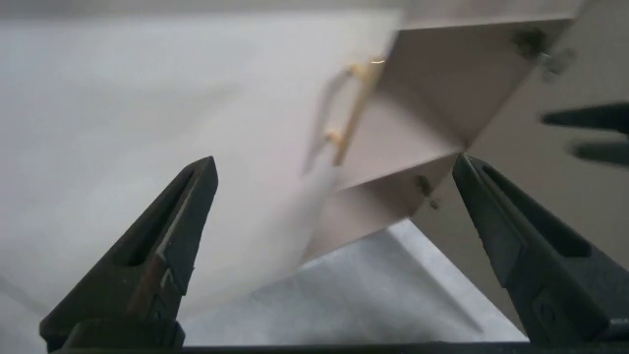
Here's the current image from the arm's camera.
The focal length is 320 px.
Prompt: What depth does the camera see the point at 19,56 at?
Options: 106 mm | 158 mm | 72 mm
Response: 158 mm

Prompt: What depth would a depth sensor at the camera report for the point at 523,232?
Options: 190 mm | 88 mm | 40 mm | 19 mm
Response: 88 mm

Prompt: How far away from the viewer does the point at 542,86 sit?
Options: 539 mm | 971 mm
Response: 539 mm

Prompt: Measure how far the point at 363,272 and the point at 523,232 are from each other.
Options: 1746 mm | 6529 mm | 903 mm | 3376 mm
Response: 903 mm

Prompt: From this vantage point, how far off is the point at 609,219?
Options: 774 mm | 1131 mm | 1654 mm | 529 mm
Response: 529 mm

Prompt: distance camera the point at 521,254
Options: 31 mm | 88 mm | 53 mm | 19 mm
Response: 88 mm

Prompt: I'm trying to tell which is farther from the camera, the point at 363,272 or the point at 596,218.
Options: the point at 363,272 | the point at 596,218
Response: the point at 363,272

